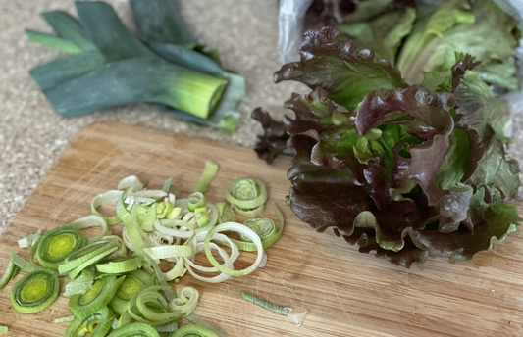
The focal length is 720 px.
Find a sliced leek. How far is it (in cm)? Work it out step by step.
Position in the image: (275, 308)
Edges: (241, 294), (304, 319)
Size in pixels = √((304 − 241)² + (319 − 294)²) = 68 px
Real size ≈ 4.2 cm
Distance from the camera = focal length × real size / size in pixels = 720 × 4.2 / 68 = 44.5 cm
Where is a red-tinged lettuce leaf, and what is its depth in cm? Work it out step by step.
Position in the image: (339, 69)
Edges: (284, 65), (406, 84)
Size in pixels = √((406 − 284)² + (84 − 65)²) = 123 px
Real size ≈ 8.1 cm
Distance from the camera = focal length × real size / size in pixels = 720 × 8.1 / 123 = 47.4 cm
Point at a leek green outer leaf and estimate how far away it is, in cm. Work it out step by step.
Position in the image: (138, 87)
Edges: (44, 91), (225, 85)
Size in pixels = √((225 − 44)² + (91 − 85)²) = 181 px
Real size ≈ 14.7 cm
Distance from the camera = focal length × real size / size in pixels = 720 × 14.7 / 181 = 58.5 cm
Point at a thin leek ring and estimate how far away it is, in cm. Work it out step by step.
Position in the image: (241, 231)
Edges: (206, 235), (262, 260)
Size in pixels = √((262 − 206)² + (260 − 235)²) = 61 px
Real size ≈ 4.1 cm
Distance from the camera = focal length × real size / size in pixels = 720 × 4.1 / 61 = 48.4 cm
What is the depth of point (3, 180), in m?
0.55
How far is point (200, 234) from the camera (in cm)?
48.3
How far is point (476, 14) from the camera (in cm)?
56.8
